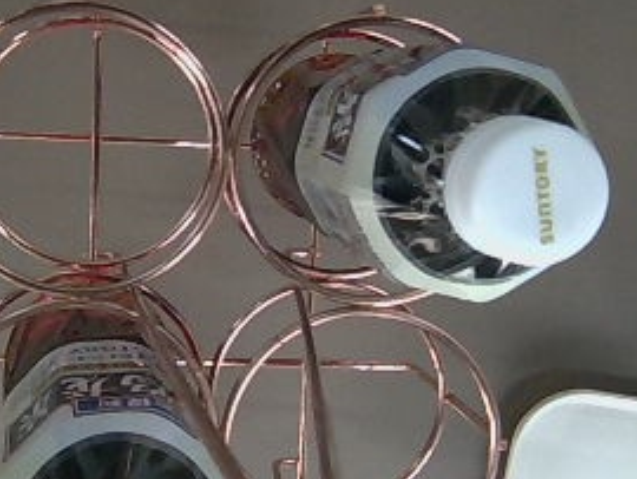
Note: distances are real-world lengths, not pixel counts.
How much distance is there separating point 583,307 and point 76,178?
25.5cm

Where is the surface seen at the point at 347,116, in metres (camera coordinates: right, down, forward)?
(0.008, -0.032, 0.292)

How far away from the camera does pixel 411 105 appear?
0.268m

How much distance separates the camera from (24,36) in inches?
19.92

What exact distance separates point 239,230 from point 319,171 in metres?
0.227

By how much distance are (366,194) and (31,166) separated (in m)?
0.289

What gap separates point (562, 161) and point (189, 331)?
322 millimetres

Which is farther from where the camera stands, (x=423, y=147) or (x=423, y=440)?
(x=423, y=440)

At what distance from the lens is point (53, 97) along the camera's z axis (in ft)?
1.688

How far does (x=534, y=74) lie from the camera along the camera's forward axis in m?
0.268

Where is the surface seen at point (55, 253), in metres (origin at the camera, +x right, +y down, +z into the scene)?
(-0.128, 0.007, 0.524)

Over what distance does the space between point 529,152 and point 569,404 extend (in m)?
0.334

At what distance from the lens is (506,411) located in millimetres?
556

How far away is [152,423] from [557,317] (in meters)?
0.322

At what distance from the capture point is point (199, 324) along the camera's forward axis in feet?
1.760

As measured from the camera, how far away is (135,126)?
0.520m

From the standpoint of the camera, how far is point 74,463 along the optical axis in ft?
0.846

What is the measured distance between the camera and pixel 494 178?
237mm

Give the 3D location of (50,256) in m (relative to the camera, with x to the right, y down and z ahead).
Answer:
(-0.129, 0.008, 0.522)
